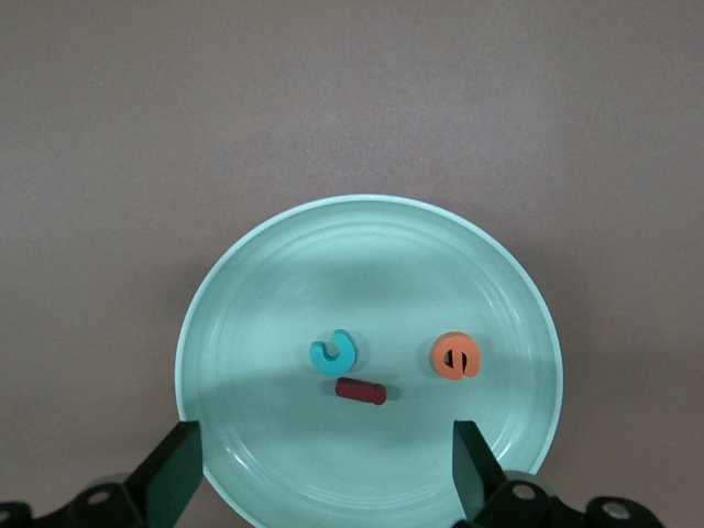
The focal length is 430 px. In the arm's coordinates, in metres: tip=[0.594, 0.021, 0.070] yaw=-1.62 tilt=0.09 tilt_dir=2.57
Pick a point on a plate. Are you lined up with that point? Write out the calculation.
Plate: at (392, 270)
Spot straight below the gripper: (342, 363)
Offset right in the picture ≈ 0.028 m
Offset up in the picture ≈ 0.049 m
Picture right, in the arm's axes = (cos(yaw), sin(yaw)) = (cos(-1.62), sin(-1.62)) = (-0.049, -0.999)
Picture up, in the arm's axes = (-sin(yaw), cos(yaw)) = (0.999, -0.049)
Move = offset right · picture right + offset up · picture up = 0.028 · (-0.049, -0.999) + 0.049 · (0.999, -0.049) = (0.048, -0.030) m
New position = tip + move = (0.594, 0.021) + (0.048, -0.030) = (0.642, -0.009) m
Distance to move = √(0.048² + (-0.030)²) = 0.057 m
Lined up (within 0.02 m)? 0.057 ≥ 0.02, so no
